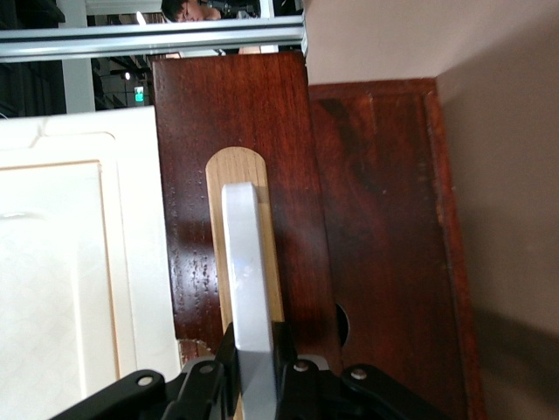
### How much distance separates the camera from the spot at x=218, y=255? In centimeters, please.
about 16.3 cm

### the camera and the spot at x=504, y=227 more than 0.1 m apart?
yep

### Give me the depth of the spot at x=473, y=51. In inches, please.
about 8.1 in

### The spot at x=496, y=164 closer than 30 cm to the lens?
yep

